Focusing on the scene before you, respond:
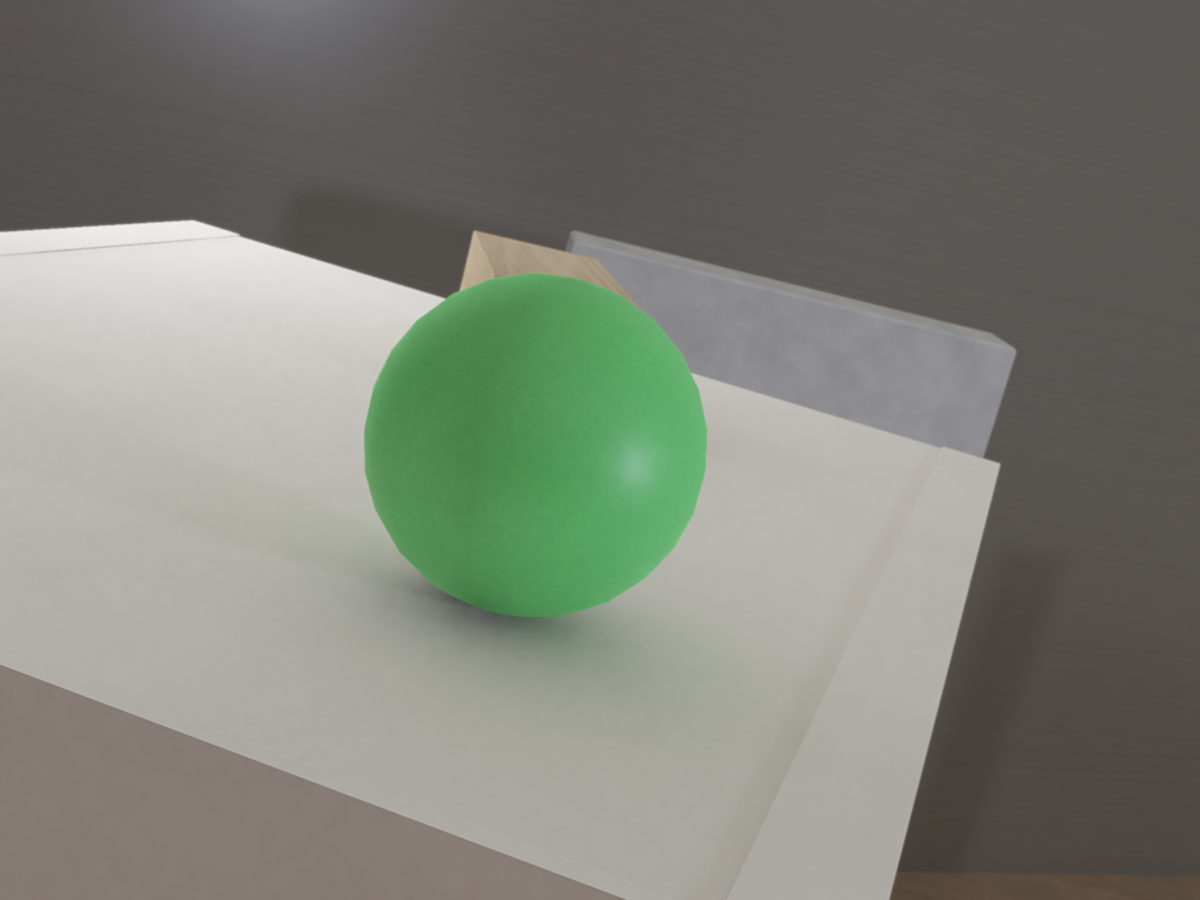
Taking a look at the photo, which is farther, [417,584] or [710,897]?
[417,584]

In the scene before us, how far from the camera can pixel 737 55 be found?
3.236 m

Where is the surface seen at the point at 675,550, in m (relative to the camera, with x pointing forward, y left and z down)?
(0.293, -0.013, 0.018)

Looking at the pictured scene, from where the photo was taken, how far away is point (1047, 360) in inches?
148.43

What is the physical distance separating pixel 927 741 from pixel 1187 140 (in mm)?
3789

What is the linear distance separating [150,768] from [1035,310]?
3.689 meters

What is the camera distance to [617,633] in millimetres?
244

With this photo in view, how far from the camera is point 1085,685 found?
413.6 cm

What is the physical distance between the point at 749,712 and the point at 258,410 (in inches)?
5.04

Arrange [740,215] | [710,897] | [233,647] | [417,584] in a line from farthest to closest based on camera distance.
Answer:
[740,215], [417,584], [233,647], [710,897]

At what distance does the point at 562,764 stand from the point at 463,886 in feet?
0.085

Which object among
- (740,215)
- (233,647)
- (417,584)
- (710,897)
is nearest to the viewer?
(710,897)

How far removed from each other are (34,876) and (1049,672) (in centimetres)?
408.4

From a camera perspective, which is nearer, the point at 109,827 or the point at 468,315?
the point at 109,827

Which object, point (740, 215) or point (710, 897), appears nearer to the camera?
point (710, 897)

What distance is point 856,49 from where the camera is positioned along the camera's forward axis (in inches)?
131.25

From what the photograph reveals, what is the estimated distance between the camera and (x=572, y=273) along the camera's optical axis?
1.260ft

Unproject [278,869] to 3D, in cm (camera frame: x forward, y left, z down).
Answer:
(17.9, 3.4, 4.5)

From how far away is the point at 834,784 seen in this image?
0.209 meters

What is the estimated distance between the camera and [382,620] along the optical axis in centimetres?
22.6

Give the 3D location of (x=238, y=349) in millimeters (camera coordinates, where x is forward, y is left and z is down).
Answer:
(357, 77, -21)

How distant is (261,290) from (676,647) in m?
0.217

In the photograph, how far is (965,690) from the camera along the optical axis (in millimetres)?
3985
